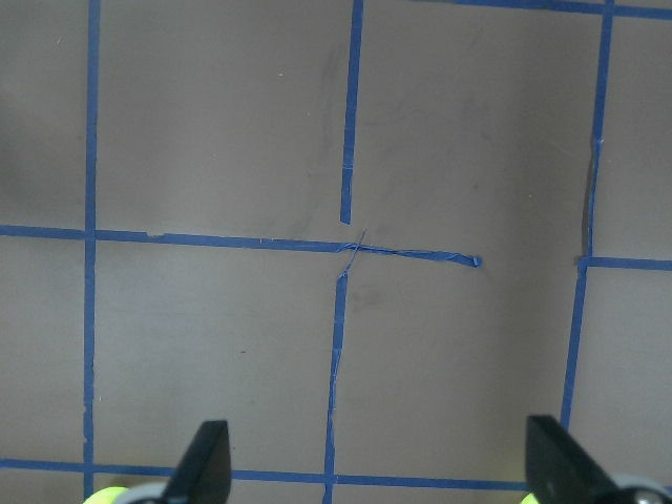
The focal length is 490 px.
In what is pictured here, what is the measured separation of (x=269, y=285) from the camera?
47.7cm

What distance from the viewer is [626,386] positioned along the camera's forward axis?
0.499m

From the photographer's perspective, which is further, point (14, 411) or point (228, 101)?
point (14, 411)

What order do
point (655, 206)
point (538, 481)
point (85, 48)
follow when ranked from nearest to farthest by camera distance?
point (538, 481) → point (85, 48) → point (655, 206)

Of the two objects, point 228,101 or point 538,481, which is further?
point 228,101

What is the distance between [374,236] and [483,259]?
0.361 feet

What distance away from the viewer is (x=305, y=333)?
1.589ft

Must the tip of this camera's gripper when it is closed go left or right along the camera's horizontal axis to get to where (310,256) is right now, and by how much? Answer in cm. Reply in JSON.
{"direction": "left", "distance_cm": 3.8}

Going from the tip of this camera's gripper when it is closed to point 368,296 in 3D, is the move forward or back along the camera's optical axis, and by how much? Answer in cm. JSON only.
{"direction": "forward", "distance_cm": 32.0}

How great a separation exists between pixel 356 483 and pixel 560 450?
0.429 meters

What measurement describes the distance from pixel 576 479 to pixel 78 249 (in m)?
0.472

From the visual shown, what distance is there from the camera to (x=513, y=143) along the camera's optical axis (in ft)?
1.524

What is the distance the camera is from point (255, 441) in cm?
49.8

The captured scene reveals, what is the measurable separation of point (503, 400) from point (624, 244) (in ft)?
0.644

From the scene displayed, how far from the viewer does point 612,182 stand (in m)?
0.471

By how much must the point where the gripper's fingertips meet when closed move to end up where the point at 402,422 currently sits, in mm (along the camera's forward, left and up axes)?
(338, -55, -115)

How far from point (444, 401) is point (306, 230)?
0.224 m

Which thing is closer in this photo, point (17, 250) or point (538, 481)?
point (538, 481)

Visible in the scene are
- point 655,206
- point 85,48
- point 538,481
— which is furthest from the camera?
point 655,206

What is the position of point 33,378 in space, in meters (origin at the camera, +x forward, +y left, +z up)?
(0.484, 0.303, -0.125)

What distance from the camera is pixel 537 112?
0.461 m

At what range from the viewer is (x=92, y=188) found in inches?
18.18

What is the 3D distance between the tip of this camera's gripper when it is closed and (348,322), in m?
0.324

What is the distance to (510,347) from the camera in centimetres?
49.1

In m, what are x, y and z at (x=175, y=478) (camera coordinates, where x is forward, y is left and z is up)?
(0.113, 0.038, -0.052)

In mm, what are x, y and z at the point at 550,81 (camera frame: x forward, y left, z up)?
(458, -201, 162)

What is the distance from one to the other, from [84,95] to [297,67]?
199mm
